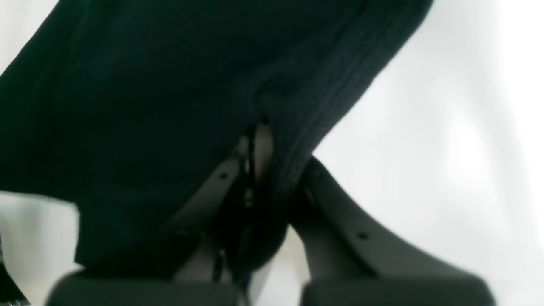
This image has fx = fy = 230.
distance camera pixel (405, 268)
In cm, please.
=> Roughly 4.8 centimeters.
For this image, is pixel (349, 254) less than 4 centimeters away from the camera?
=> No.
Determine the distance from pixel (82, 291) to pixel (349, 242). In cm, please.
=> Estimated: 5.4 centimeters.
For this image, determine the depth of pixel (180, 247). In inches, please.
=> Depth: 2.2 inches.
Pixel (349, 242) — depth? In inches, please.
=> Pixel (349, 242) sits about 2.2 inches away.
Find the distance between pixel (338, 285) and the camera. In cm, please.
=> About 3.8 centimeters from the camera.
